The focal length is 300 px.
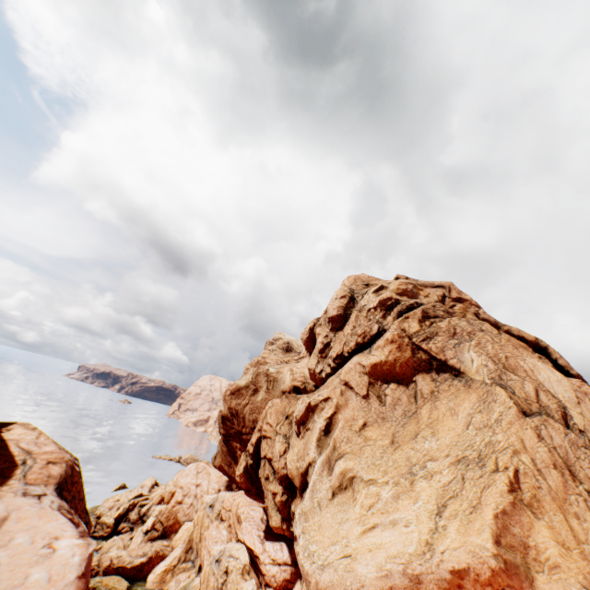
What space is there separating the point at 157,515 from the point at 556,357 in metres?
49.4

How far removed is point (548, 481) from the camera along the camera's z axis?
45.8ft

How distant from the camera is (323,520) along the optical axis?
13.9 m

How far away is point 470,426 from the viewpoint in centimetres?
1656

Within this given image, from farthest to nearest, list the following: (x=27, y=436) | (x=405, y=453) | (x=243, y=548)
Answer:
(x=243, y=548)
(x=27, y=436)
(x=405, y=453)

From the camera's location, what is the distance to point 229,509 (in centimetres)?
3056

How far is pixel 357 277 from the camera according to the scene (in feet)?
102

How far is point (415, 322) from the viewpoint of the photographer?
2264cm

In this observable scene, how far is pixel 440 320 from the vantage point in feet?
76.8

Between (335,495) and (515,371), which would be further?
(515,371)

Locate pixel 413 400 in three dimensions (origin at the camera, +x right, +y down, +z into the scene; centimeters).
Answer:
(792, 706, 1972)

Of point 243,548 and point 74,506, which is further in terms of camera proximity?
point 243,548

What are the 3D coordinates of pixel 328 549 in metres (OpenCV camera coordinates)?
(1.43, 10.86, 12.57)

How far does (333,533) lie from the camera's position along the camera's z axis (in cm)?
1320

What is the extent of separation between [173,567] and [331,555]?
3313 cm

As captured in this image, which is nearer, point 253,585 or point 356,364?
point 356,364

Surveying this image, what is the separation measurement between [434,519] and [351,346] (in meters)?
12.0

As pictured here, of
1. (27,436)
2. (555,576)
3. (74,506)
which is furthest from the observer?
(27,436)

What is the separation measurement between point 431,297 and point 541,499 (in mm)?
16265

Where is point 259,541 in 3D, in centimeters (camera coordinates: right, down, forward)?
(-273, 1894, 2266)

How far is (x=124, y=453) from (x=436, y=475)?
89.6 metres

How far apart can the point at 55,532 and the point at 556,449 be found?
87.8 ft

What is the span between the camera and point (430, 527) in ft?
40.9
